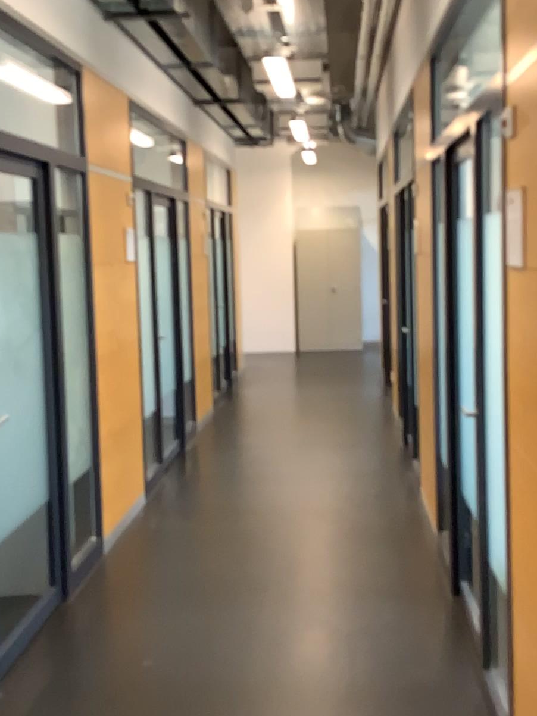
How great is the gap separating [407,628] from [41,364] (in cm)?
201

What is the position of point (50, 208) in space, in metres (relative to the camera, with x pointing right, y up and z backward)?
(-0.99, 0.68, -4.27)

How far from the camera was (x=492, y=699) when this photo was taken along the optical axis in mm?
3034

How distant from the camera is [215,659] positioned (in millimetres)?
3771

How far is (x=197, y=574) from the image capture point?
186 inches

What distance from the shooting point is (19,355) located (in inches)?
165

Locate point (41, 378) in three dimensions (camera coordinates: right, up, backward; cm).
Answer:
(-105, -9, -438)

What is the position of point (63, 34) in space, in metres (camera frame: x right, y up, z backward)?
(-0.99, 1.57, -4.49)

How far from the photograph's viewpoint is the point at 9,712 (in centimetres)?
340

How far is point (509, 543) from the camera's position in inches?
104

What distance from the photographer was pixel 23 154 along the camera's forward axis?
3.71 m

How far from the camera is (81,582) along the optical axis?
15.2 ft

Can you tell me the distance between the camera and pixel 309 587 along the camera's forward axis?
449cm

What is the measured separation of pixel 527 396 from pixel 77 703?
2.04 metres
